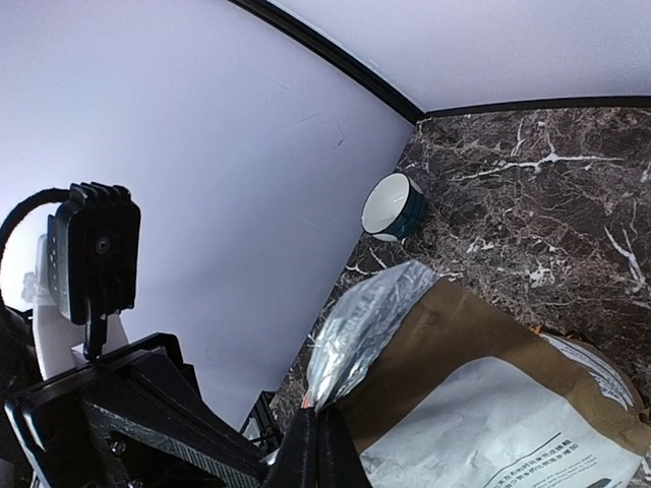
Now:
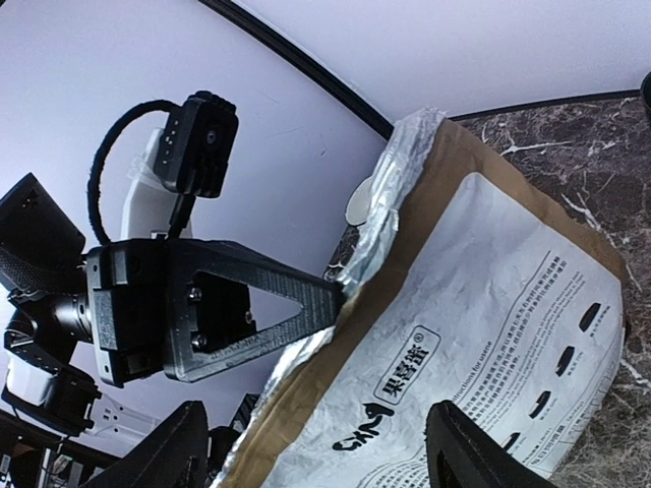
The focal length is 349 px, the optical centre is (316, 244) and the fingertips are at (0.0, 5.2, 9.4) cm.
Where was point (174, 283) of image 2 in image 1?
[94, 436]
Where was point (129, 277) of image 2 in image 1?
[45, 444]
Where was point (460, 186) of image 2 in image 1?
[445, 380]
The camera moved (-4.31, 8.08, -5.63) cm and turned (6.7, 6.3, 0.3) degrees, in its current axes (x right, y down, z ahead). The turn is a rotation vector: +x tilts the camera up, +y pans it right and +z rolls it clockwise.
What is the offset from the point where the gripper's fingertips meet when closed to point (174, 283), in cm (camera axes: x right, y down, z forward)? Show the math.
Match in image 1: (94, 436)
Lens distortion: too large to triangulate
Depth by eye ≈ 14.6 cm
Right of the camera ≈ -6.3 cm
Down from the camera ≈ 1.7 cm
Offset = (right, down, depth) - fingertips = (-6.3, 1.7, 14.6) - (0.0, 5.2, 9.4) = (-6.3, -3.5, 5.2) cm
If I closed now, would that point be between the fingertips? no
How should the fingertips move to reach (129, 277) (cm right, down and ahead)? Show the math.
Match in image 1: (45, 444)
Lens distortion: too large to triangulate
Depth by eye ≈ 13.0 cm
Right of the camera ≈ -7.7 cm
Down from the camera ≈ 1.3 cm
Offset = (right, down, depth) - fingertips = (-7.7, 1.3, 13.0) - (0.0, 5.2, 9.4) = (-7.7, -3.9, 3.6) cm
If I closed now, would that point be between the fingertips? no
